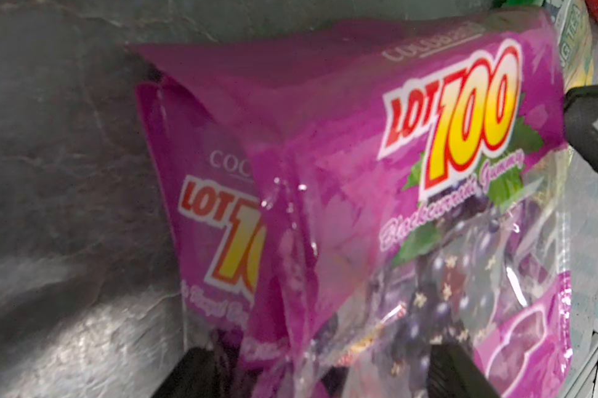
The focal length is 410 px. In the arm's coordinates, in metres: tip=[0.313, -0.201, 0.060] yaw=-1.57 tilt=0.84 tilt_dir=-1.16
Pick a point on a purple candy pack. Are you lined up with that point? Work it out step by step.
Purple candy pack: at (359, 158)
Going straight down, the gripper lands at: (317, 372)
Error right in the picture ≈ 0.005 m
Error up in the picture ≈ 0.048 m
Picture right, in the arm's axes = (cos(yaw), sin(yaw)) = (cos(-1.57), sin(-1.57)) = (0.001, -1.000)
Picture up, in the arm's axes = (-sin(yaw), cos(yaw)) = (1.000, 0.001)
Move = error right × picture right + error up × picture up = 0.005 × (0.001, -1.000) + 0.048 × (1.000, 0.001) = (0.048, -0.005) m
Goal = tip + move = (0.313, -0.201) + (0.048, -0.005) = (0.361, -0.206) m
Distance to move = √(0.048² + (-0.005)²) = 0.048 m
Lined up (within 0.02 m)? 0.048 ≥ 0.02, so no
